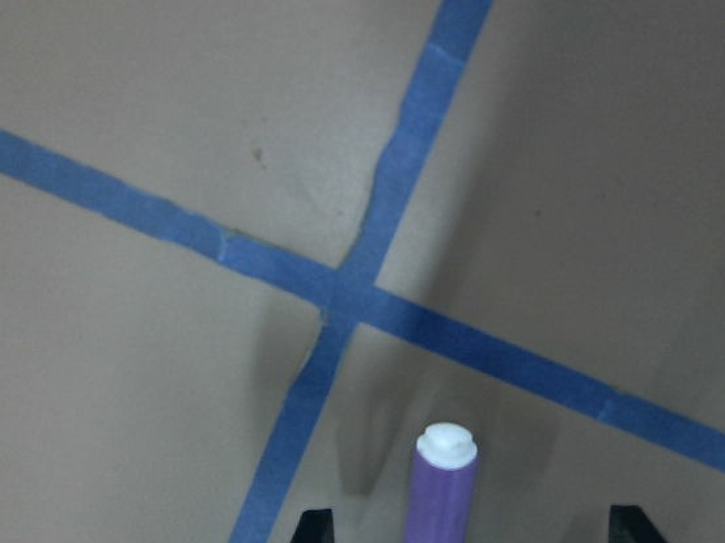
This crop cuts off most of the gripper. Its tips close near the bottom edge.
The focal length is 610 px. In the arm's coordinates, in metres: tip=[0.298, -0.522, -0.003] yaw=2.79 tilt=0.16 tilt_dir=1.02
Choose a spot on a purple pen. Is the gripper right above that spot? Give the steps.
Purple pen: at (442, 476)
Spot straight below the gripper: (469, 534)
Error right in the picture ≈ -0.007 m
Error up in the picture ≈ 0.022 m
Picture right, in the arm's axes = (cos(yaw), sin(yaw)) = (cos(2.79), sin(2.79)) = (-0.939, 0.344)
Picture up, in the arm's axes = (-sin(yaw), cos(yaw)) = (-0.344, -0.939)
Move = error right * picture right + error up * picture up = -0.007 * (-0.939, 0.344) + 0.022 * (-0.344, -0.939) = (-0.001, -0.023) m
New position = tip + move = (0.298, -0.522) + (-0.001, -0.023) = (0.297, -0.545) m
Distance to move = sqrt((-0.001)^2 + (-0.023)^2) = 0.023 m
Lined up (within 0.02 m)? 0.023 >= 0.02, so no
